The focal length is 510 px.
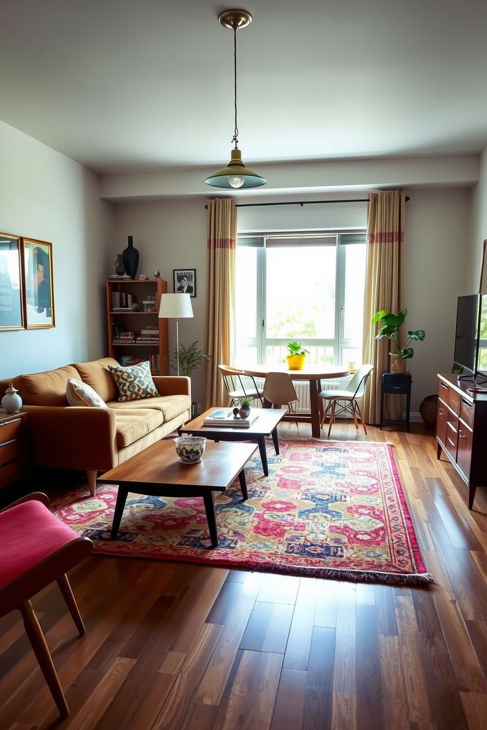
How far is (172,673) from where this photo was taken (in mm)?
1812

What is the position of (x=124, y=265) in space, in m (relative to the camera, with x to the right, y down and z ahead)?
(-1.45, -1.21, 6.23)

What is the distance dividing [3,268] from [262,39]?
276 cm

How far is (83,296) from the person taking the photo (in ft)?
18.9

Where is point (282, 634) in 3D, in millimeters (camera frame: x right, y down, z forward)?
(157, 1083, 2051)

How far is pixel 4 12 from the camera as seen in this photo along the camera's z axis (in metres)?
2.75

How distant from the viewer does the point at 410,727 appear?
1.57m

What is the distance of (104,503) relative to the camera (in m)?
3.49

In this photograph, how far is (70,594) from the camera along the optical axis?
1987 millimetres

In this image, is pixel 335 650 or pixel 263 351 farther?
pixel 263 351

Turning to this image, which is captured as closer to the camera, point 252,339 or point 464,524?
point 464,524

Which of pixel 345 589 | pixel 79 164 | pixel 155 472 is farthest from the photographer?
pixel 79 164

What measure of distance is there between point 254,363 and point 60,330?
2.37m

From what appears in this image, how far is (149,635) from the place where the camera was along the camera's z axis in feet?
6.68

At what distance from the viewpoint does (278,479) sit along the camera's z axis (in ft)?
12.9

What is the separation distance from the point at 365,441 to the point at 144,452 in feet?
8.53

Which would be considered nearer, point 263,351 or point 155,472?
point 155,472

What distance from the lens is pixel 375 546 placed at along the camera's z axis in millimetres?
2777

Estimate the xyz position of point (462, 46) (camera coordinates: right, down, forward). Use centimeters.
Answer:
(133, -193, 309)

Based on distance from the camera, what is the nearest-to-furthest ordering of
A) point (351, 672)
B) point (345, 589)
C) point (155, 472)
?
point (351, 672), point (345, 589), point (155, 472)

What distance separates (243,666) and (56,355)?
406 centimetres

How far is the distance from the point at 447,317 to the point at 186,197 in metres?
3.42

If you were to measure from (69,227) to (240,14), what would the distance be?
10.8ft
